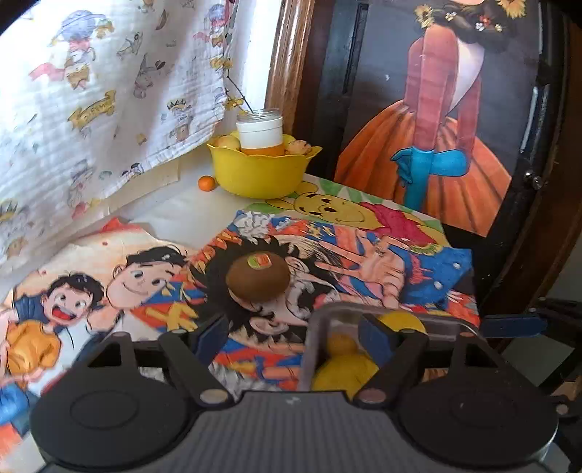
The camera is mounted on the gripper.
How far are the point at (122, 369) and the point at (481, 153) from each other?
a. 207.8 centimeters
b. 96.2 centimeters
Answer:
b
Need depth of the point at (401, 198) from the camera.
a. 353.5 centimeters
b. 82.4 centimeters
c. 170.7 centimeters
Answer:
b
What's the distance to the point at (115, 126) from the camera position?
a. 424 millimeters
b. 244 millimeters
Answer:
b
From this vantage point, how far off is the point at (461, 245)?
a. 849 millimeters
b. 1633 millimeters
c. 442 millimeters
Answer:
a
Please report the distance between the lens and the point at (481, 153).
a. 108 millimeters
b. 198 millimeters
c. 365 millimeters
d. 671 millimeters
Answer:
d
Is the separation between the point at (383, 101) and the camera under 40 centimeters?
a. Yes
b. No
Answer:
b
